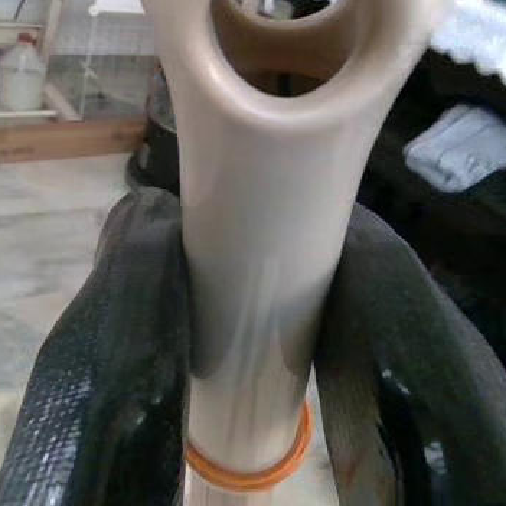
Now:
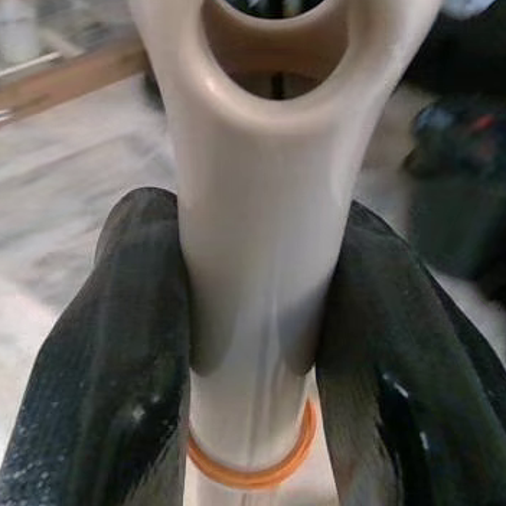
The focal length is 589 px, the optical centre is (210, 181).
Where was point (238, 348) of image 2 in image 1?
on the gripper
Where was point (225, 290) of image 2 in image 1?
on the gripper
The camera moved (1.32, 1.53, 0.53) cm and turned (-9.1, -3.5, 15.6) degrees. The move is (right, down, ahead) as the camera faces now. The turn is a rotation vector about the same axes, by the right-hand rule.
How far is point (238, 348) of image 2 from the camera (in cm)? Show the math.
Same point in image 1: it moves with the camera, so can't triangulate
Depth ≈ 8.3 cm
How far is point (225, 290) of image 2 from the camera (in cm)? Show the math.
Same point in image 1: it moves with the camera, so can't triangulate
Depth ≈ 7.8 cm
